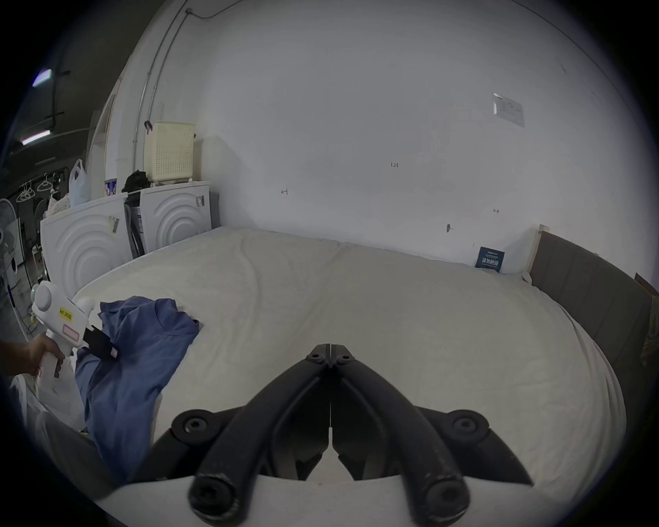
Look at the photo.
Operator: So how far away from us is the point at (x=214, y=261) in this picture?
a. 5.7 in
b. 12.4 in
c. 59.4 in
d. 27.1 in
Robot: d
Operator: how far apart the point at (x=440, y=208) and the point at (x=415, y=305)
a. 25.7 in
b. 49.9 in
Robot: a
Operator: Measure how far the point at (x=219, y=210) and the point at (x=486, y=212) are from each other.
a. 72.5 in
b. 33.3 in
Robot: a
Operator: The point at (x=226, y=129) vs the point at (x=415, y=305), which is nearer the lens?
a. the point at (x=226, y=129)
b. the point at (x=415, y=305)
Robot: b
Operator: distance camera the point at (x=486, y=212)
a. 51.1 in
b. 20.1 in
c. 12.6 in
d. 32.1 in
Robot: d
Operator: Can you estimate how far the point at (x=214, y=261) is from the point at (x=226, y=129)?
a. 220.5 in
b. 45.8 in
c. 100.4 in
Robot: b
